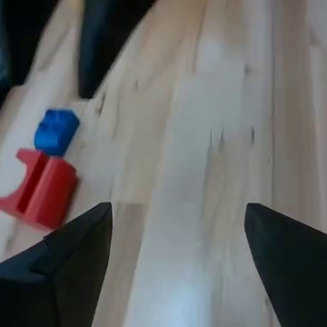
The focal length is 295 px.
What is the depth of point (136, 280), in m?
0.23
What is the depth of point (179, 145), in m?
0.27
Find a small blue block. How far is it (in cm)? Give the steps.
Location: (55, 130)
Opposite edges: (39, 122), (72, 139)
Size in pixels = √((72 - 39)² + (139 - 122)²) = 37 px
True size ≈ 3.7 cm
Distance = focal length · true size / size in pixels = 295 · 3.7 / 37 = 29.5 cm
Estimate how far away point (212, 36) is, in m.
0.33
